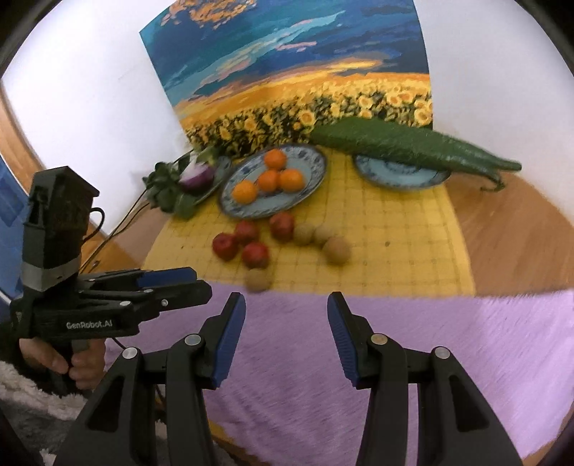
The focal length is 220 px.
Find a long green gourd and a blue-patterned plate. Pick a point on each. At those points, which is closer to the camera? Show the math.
Long green gourd: at (375, 138), depth ~ 24.6 cm
Blue-patterned plate: at (304, 157), depth ~ 33.7 cm
Depths: 24.6 < 33.7
Closer to the camera: long green gourd
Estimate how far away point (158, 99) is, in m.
0.382
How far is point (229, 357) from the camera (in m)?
0.079
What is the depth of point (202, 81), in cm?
31.5
